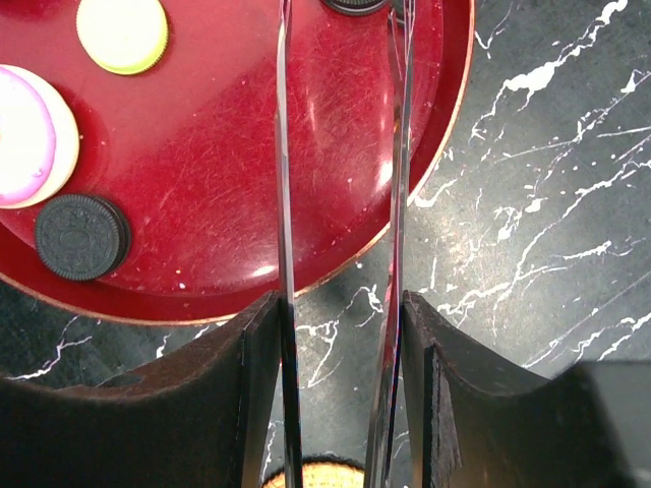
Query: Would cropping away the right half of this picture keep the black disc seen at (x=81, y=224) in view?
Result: yes
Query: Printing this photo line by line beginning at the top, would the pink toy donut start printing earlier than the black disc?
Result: yes
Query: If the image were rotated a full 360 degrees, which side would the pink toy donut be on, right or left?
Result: left
